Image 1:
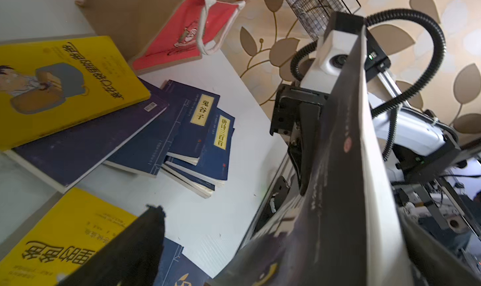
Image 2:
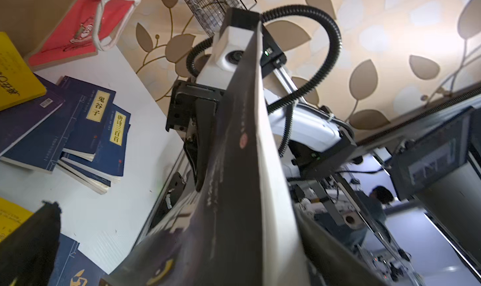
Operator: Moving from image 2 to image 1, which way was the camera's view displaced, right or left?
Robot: Left
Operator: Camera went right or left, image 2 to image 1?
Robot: Left
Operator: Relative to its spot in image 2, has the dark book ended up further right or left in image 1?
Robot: Right
